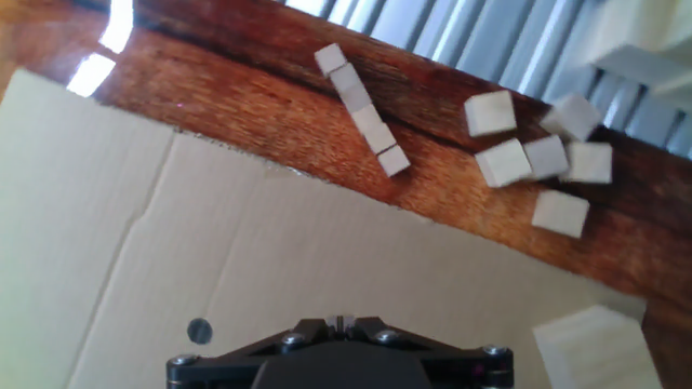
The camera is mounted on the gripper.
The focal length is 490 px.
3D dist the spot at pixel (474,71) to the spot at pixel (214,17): 0.232 meters
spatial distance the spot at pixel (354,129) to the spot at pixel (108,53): 0.223 meters
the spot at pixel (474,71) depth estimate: 0.429 meters
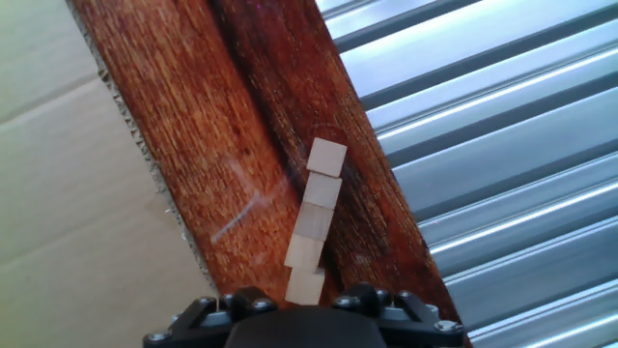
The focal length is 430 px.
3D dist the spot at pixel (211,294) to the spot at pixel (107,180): 0.095 meters
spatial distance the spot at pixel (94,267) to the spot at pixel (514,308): 0.265 meters
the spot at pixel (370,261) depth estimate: 0.277 meters
